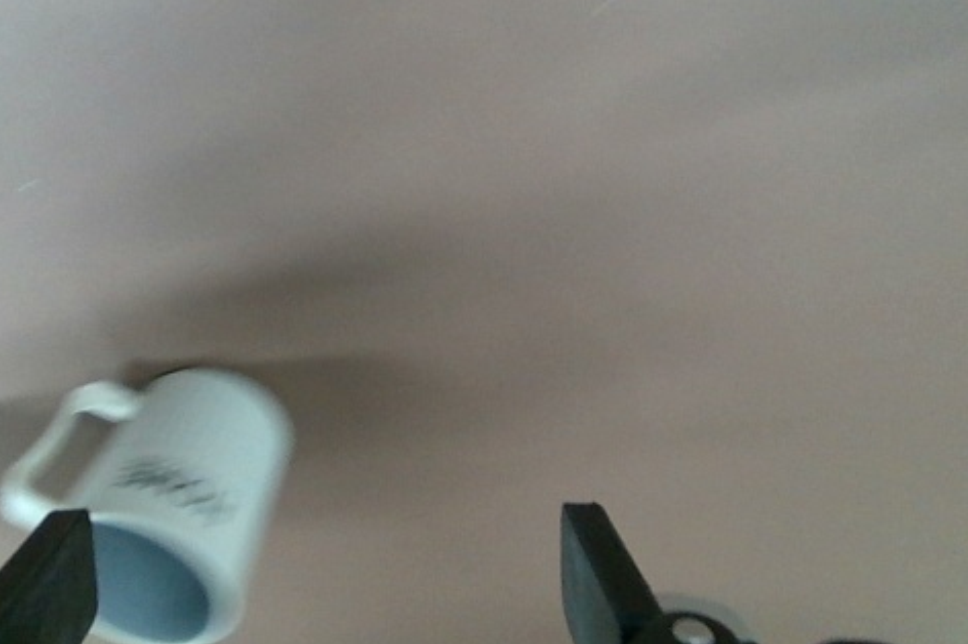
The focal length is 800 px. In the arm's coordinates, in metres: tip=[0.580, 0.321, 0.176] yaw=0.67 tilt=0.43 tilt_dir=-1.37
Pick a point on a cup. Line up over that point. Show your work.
Cup: pixel (177, 491)
Where the gripper would land: (443, 170)
Offset right in the image ≈ -0.097 m
Offset up in the image ≈ -0.121 m
Image right, in the arm's axes = (cos(yaw), sin(yaw)) = (cos(0.67), sin(0.67)) = (0.784, 0.621)
Image up, in the arm's axes = (-sin(yaw), cos(yaw)) = (-0.621, 0.784)
Move = offset right × image right + offset up × image up = -0.097 × (0.784, 0.621) + (-0.121) × (-0.621, 0.784) = (-0.001, -0.155) m
Target = tip + move = (0.580, 0.321) + (-0.001, -0.155) = (0.579, 0.166) m
Length of the move = √((-0.001)² + (-0.155)²) = 0.155 m
Already lined up (within 0.02 m)? 0.155 ≥ 0.02, so no
